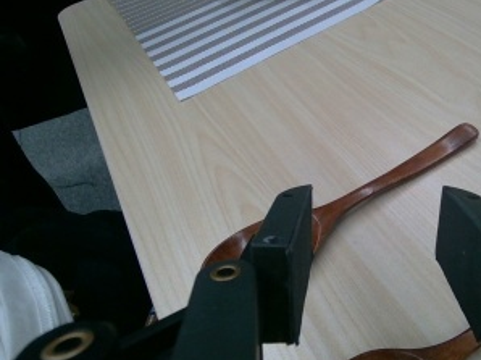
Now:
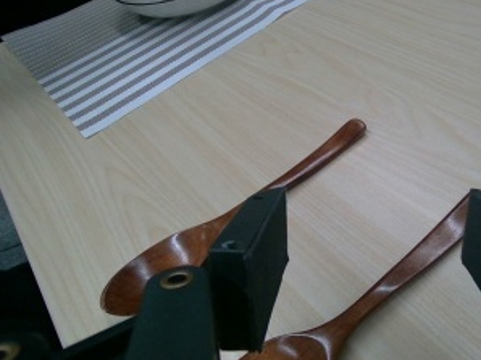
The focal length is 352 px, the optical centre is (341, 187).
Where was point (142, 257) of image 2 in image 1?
[242, 233]
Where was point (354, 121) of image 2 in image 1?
[464, 127]
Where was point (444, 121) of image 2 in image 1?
out of view
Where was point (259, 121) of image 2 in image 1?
[358, 110]
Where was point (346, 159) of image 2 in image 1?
[453, 165]
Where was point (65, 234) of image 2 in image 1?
[158, 196]
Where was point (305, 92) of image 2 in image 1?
[409, 86]
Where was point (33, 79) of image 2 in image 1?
[130, 34]
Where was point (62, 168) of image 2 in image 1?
[156, 128]
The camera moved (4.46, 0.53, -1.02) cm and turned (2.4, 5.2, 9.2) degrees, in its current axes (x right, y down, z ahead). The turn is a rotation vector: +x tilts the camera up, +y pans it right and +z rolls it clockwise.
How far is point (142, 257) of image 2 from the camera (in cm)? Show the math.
In image 1: (242, 233)
Lens distortion: small
Corrected for the turn = (242, 233) rotated by (-2.4, -5.2, -9.2) degrees = (216, 268)
Disparity in x = 216 - 142 = 74 px
Pixels from centre = 216 - 341 = -125 px
Depth = (focal length · move right - pixels from centre · move ahead) / disparity = (352 · 4.46 - (-125) · (-1.02)) / 74 = (1569.92 - 127.5) / 74 = 1442.42 / 74 = 19.5 cm
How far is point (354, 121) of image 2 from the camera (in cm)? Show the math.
In image 1: (464, 127)
Lens distortion: small
Corrected for the turn = (464, 127) rotated by (-2.4, -5.2, -9.2) degrees = (419, 128)
Disparity in x = 419 - 354 = 65 px
Pixels from centre = 419 - 341 = 78 px
Depth = (focal length · move right - pixels from centre · move ahead) / disparity = (352 · 4.46 - 78 · (-1.02)) / 65 = (1569.92 - (-79.56)) / 65 = 1649.48 / 65 = 25.4 cm
